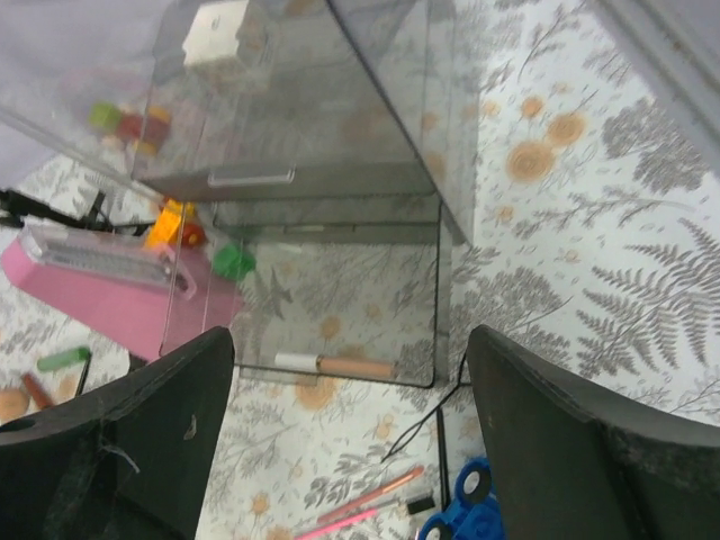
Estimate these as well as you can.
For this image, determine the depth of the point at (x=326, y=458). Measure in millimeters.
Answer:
~427 millimeters.
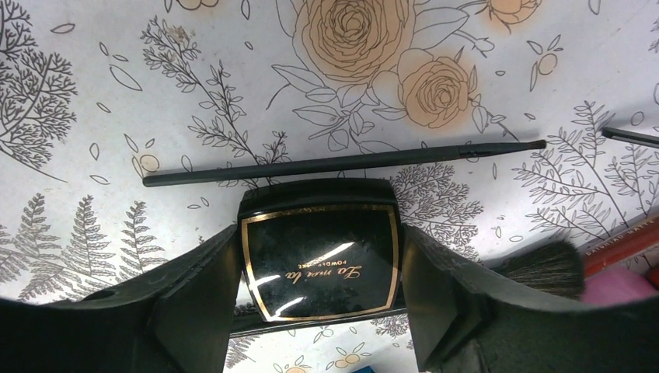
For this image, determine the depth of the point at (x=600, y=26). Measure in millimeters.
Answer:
~122 millimeters.
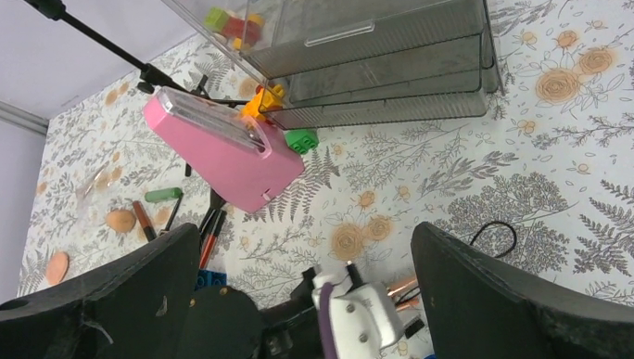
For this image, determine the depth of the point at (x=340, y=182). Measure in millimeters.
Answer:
~506 millimeters.
